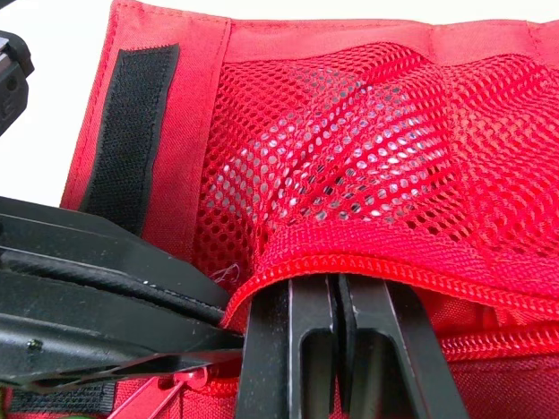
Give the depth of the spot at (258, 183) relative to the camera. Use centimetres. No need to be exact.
10 centimetres from the camera.
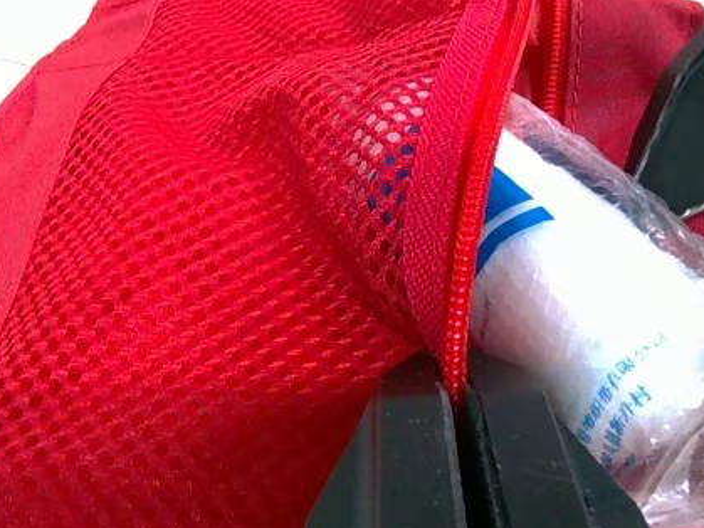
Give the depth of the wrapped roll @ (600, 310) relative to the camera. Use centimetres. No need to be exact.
9 centimetres from the camera.
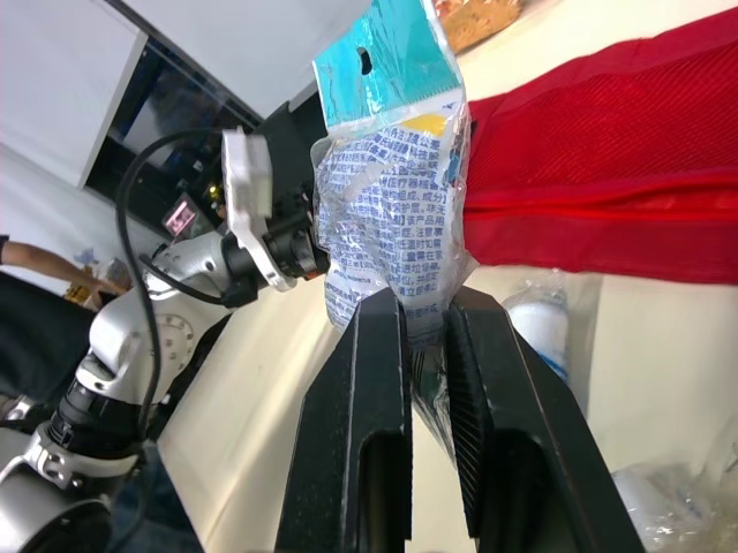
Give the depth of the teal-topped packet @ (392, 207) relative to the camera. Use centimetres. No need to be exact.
8 centimetres from the camera.
